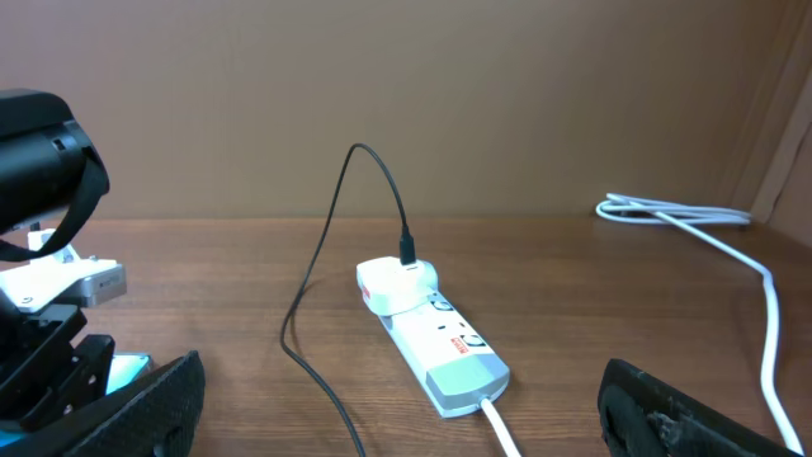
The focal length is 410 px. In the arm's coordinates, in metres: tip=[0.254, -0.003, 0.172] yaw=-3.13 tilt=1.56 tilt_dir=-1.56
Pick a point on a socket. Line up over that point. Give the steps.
Socket: at (432, 337)
Where the gripper would land: below the picture
Gap right in the picture ≈ 0.023 m
Gap up in the picture ≈ 0.208 m
Picture right, in the arm's axes = (cos(yaw), sin(yaw)) = (cos(-3.13), sin(-3.13)) = (-1.000, -0.012)
Picture up, in the arm's axes = (-sin(yaw), cos(yaw)) = (0.012, -1.000)
Move = gap right * picture right + gap up * picture up = 0.023 * (-1.000, -0.012) + 0.208 * (0.012, -1.000) = (-0.021, -0.208) m
New position = tip + move = (0.254, -0.003) + (-0.021, -0.208) = (0.233, -0.211) m
Length of the move = sqrt((-0.021)^2 + (-0.208)^2) = 0.209 m
Lined up before moving (within 0.02 m)? 0.209 >= 0.02, so no
